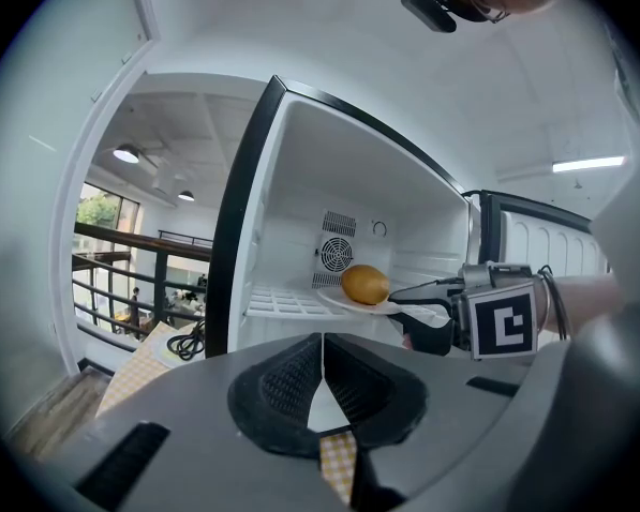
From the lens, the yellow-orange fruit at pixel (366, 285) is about 25 cm away.
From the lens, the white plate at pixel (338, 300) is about 25 cm away.
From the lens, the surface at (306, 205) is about 36 cm away.
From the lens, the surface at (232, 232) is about 12 cm away.
